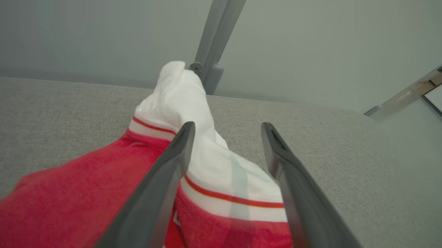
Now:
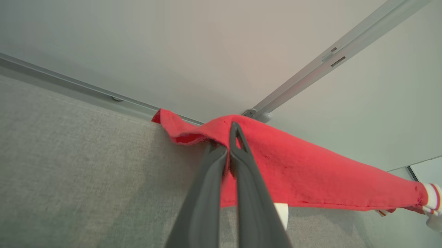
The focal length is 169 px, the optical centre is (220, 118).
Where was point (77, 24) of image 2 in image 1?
out of view
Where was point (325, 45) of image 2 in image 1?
out of view
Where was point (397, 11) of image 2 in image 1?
out of view
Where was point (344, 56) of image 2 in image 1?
out of view
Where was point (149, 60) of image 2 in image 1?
[51, 25]
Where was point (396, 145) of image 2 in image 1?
[388, 54]
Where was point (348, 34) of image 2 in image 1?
out of view
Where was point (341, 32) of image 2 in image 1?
out of view
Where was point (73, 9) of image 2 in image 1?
out of view
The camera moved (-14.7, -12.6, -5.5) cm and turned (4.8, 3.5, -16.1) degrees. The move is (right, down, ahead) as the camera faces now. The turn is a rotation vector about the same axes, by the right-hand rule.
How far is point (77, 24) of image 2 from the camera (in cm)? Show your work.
Same point in image 1: out of view, so can't triangulate
Depth ≈ 32.0 cm
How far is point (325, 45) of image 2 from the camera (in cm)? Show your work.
Same point in image 1: out of view, so can't triangulate
Depth ≈ 35.7 cm
